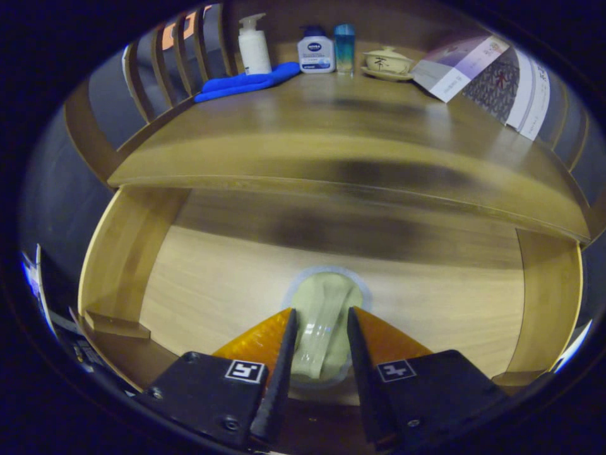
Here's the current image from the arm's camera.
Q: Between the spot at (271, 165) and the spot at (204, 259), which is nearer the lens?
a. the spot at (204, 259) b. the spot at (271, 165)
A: b.
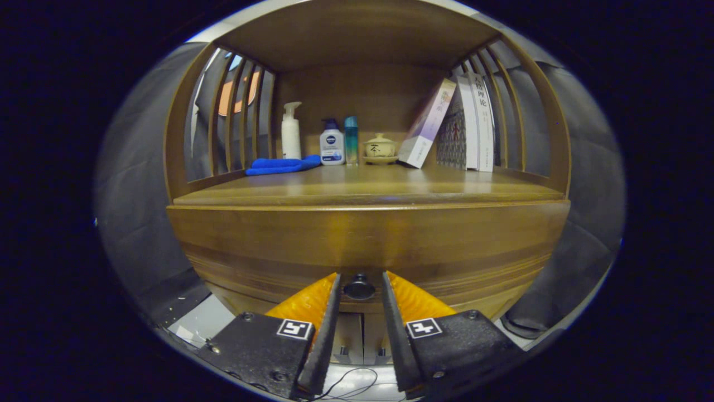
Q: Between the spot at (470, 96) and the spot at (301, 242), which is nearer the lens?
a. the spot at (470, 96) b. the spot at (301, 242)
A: b.
